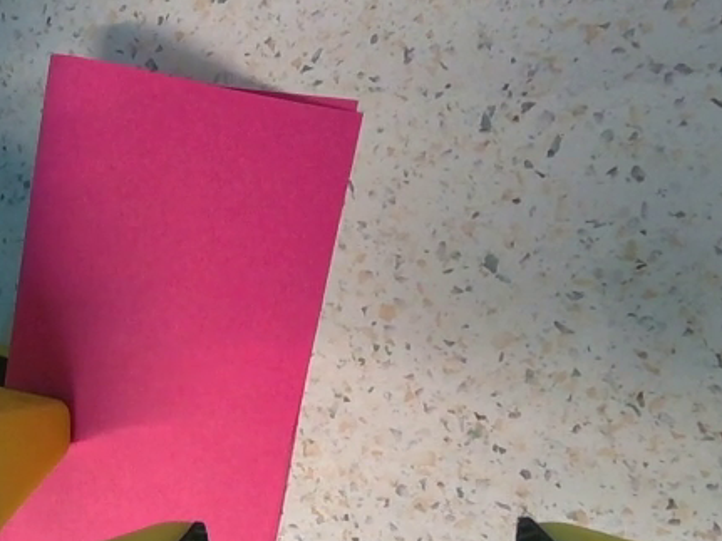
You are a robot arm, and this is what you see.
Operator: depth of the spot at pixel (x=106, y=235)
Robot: Approximately 7.0 inches.
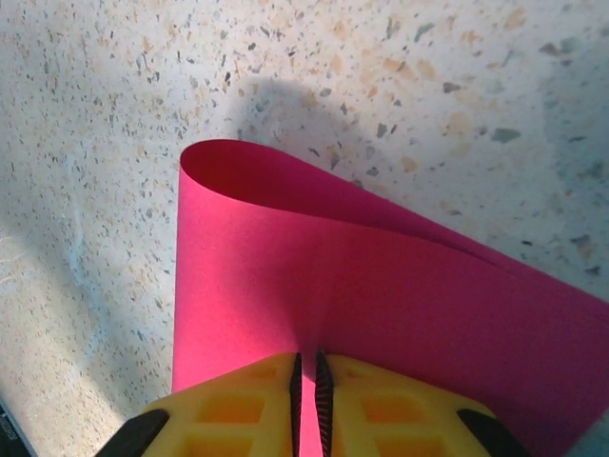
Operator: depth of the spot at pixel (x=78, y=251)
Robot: Approximately 7.0 inches.
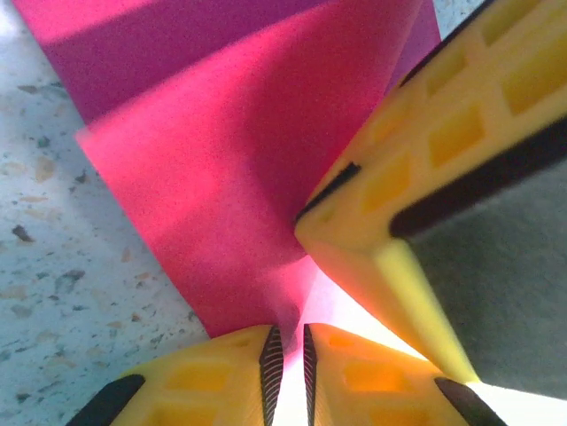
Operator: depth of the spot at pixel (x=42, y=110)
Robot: Approximately 2.4 inches.
